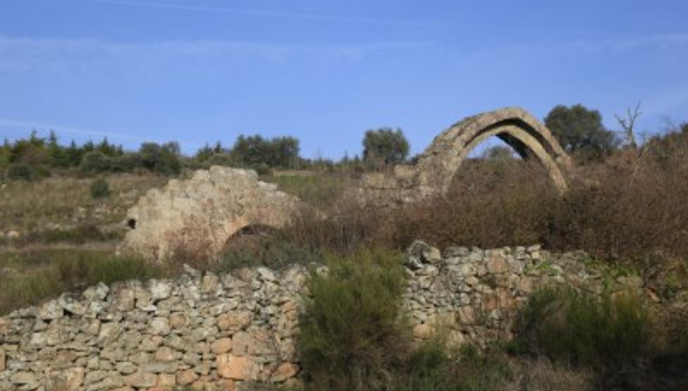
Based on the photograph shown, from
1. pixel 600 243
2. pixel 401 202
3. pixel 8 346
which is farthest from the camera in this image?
pixel 401 202

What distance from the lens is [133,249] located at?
42.5 ft

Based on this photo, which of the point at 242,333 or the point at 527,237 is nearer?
the point at 242,333

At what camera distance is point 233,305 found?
9.02 m

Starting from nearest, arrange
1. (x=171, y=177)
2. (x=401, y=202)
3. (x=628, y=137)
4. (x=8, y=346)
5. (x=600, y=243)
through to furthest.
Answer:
(x=8, y=346) < (x=600, y=243) < (x=401, y=202) < (x=628, y=137) < (x=171, y=177)

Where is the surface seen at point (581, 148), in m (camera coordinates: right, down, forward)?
(6.67, -1.31, 21.09)

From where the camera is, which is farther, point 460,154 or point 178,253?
point 460,154

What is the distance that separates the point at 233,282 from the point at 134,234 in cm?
555

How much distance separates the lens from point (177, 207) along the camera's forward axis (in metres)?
14.4

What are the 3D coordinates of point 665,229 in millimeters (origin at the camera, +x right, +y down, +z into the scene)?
(4354, 461, 10203)

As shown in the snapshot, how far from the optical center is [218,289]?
904 centimetres

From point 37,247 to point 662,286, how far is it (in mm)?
24554

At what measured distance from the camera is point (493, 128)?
1598 cm

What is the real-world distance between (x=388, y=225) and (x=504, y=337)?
269 centimetres

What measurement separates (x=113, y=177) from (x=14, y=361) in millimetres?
34590

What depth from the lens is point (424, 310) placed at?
9.52 meters

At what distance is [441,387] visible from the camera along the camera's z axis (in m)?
7.89

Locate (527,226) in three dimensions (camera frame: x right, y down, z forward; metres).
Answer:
(2.62, 0.44, 10.77)

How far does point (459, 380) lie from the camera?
7.97 meters

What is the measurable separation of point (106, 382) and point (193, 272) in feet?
5.30

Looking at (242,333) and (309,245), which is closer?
(242,333)

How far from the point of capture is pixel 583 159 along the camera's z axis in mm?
15930

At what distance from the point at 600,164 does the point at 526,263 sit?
11.9 ft
